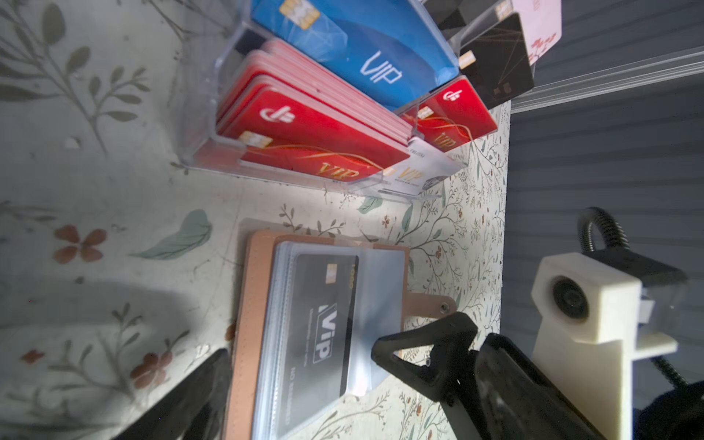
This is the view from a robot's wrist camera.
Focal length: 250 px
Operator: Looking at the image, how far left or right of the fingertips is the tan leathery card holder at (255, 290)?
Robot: 46 millimeters to the left
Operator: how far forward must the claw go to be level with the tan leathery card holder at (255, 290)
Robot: about 32 millimeters
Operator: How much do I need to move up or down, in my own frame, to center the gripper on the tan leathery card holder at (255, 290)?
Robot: 6 millimeters up
